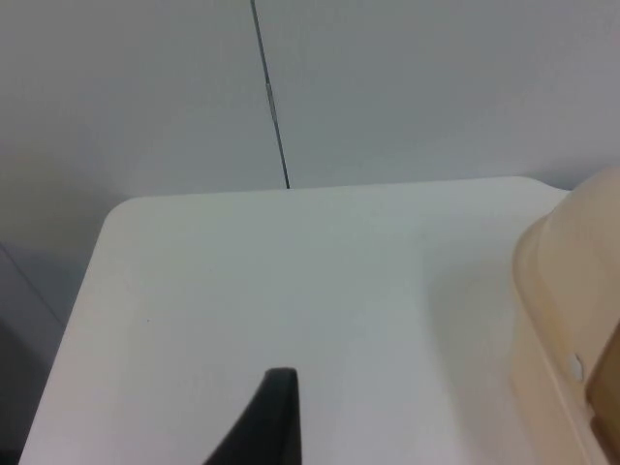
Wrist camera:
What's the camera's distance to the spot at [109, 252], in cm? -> I'd estimate 64.6 cm.
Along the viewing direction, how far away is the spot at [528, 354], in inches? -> Around 16.9 in.
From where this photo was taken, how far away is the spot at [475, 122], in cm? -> It's 61.6 cm away.
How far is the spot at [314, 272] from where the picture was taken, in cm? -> Maybe 60.3 cm.
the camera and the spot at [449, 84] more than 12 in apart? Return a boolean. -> true
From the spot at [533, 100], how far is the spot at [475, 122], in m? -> I get 0.058 m.
